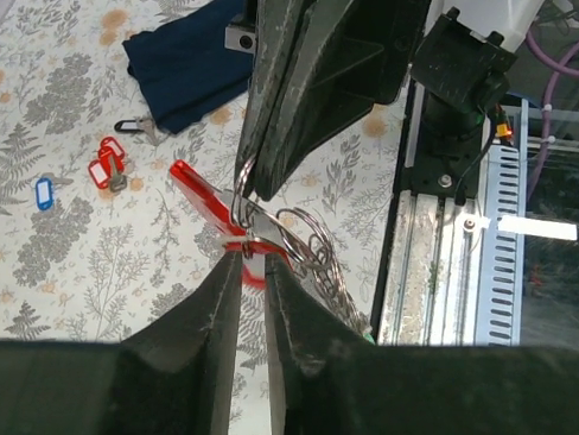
**Question:** Who's farther from the camera here, point column 159, row 224 or point column 473, row 42?
(A) point column 473, row 42
(B) point column 159, row 224
**Answer:** B

**Question:** what depth is point column 468, row 240 at
(A) 333 mm
(B) 504 mm
**Answer:** B

**Question:** Please compute the straight-line distance between point column 159, row 224 and point column 473, row 42.
(A) 392 mm
(B) 779 mm
**Answer:** A

**Question:** which one is more distant point column 192, row 132 or point column 256, row 130
(A) point column 256, row 130
(B) point column 192, row 132
**Answer:** B

